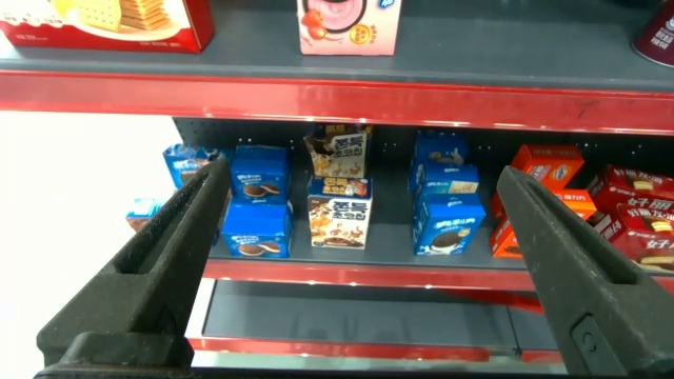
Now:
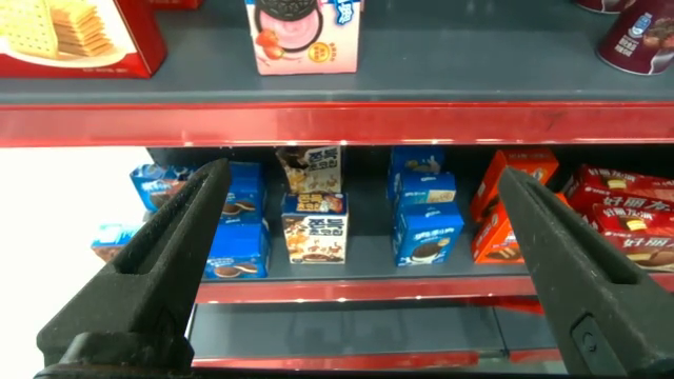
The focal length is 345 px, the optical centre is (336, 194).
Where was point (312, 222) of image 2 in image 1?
[336, 205]
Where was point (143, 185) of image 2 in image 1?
[175, 164]
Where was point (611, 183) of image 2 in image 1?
[637, 184]
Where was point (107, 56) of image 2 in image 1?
[163, 30]
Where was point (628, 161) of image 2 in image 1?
[656, 164]
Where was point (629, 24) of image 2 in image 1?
[667, 16]
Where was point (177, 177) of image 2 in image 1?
[207, 157]
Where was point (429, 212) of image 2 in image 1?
[451, 201]
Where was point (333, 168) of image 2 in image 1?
[357, 156]
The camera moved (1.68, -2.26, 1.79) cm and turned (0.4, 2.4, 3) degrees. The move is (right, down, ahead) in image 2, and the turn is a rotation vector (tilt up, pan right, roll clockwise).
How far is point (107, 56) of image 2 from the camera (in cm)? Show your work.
Same point in image 1: (163, 30)
Lens distortion: small
Corrected for the turn = (163, 30) rotated by (-0.4, -2.4, -3) degrees = (137, 39)
Parallax in x = 137 − 107 = 30 px
Pixels from centre = 137 − 336 = -199 px
Depth = (focal length × move right − pixels from centre × move ahead) / parallax = (345 × 1.68 − (-199) × 1.79) / 30 = (579.6 − (-356.21)) / 30 = 935.81 / 30 = 31.2 cm
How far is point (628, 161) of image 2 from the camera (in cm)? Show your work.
Same point in image 1: (656, 164)
Lens distortion: small
Corrected for the turn = (656, 164) rotated by (-0.4, -2.4, -3) degrees = (628, 152)
Parallax in y = 152 − 161 = -9 px, too small to triangulate
Depth ≈ 79.2 cm
